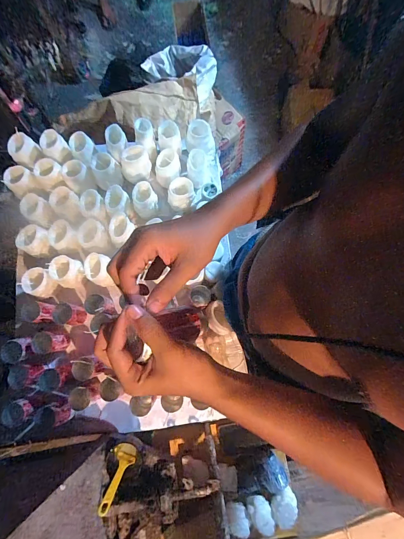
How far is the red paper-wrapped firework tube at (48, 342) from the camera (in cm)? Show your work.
Opposite edges: (31, 342), (70, 342)
Real size ≈ 10.0 cm
Size in pixels = 70 − 31 = 39 px
Focal length ≈ 280 px
Distance = focal length × real size ÷ size in pixels = 280 × 10.0 ÷ 39 = 71.8 cm
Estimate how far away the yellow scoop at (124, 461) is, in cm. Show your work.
Opposite edges: (124, 442), (105, 516)
Real size ≈ 16.5 cm
Size in pixels = √((124 − 105)² + (516 − 442)²) = 76 px
Distance = focal length × real size ÷ size in pixels = 280 × 16.5 ÷ 76 = 60.8 cm
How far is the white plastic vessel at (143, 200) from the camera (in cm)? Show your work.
Opposite edges: (145, 180), (145, 219)
Real size ≈ 11.0 cm
Size in pixels = 219 − 180 = 39 px
Distance = focal length × real size ÷ size in pixels = 280 × 11.0 ÷ 39 = 79.0 cm
